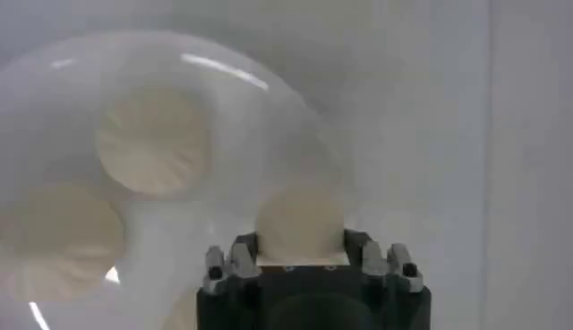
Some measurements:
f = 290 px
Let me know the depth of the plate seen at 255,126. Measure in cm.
24 centimetres.
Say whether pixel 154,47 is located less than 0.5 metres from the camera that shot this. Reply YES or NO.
YES.
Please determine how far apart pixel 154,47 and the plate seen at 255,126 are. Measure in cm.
9 centimetres.
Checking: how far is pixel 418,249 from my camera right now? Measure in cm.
31 centimetres.
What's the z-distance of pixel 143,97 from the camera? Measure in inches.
9 inches.
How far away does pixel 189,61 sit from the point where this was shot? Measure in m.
0.22 metres.
